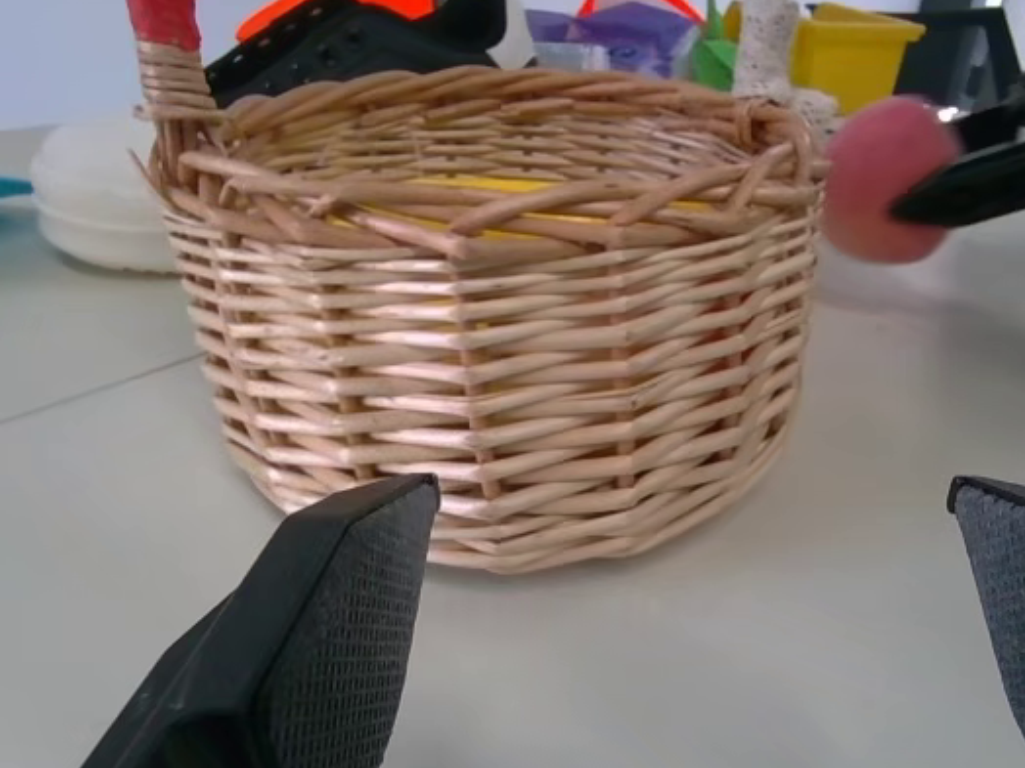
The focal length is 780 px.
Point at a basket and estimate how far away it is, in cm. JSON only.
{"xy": [523, 286], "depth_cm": 17.1}
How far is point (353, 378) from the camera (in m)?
0.188
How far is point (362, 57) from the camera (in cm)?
39.2
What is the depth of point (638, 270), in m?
0.177
